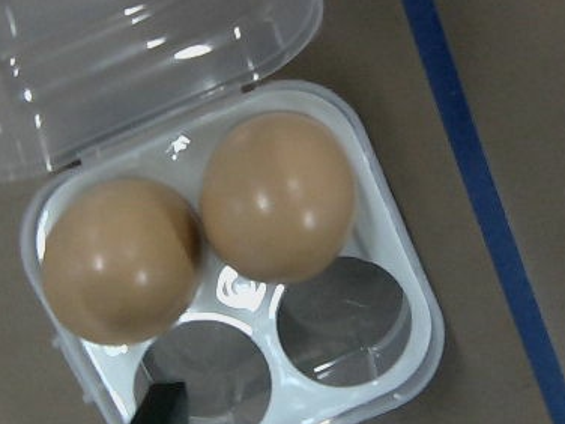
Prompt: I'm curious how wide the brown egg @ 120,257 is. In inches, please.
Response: 1.5 inches.

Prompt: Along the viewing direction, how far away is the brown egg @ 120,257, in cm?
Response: 16.4 centimeters.

